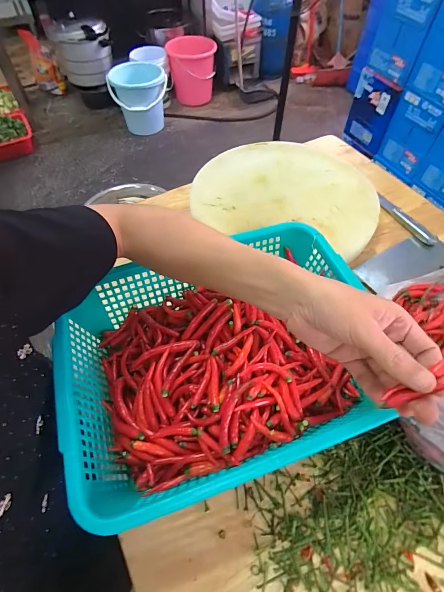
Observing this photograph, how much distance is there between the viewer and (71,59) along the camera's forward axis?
2.06 meters

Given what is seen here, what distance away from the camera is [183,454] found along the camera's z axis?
361 mm

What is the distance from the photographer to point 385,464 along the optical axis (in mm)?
404

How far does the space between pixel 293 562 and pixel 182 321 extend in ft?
1.02

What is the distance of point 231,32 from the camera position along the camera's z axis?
7.359 feet

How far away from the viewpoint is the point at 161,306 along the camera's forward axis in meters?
0.49

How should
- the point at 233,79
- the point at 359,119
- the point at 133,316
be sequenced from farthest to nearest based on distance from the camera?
the point at 233,79 → the point at 359,119 → the point at 133,316

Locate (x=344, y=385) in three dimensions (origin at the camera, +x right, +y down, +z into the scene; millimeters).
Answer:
(169, 123, 446)

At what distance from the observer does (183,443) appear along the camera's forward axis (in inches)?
14.32

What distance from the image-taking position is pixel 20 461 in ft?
0.92

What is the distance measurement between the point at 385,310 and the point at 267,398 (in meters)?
0.17

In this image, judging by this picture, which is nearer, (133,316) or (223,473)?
(223,473)

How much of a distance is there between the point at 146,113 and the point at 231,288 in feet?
7.05

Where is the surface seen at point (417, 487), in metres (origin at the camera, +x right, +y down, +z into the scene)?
(0.235, 0.229, 0.388)

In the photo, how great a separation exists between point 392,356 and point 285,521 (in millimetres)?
256

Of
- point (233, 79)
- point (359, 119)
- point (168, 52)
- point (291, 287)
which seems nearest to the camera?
point (291, 287)

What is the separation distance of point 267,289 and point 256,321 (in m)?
0.11

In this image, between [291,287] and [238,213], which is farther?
[238,213]

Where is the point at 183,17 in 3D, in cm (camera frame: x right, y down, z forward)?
(-27.1, -196.1, 223.7)

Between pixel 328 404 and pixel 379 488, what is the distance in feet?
0.36

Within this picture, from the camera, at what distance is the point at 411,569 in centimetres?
35.4

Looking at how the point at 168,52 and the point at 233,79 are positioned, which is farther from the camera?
the point at 233,79

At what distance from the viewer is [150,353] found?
0.43 m
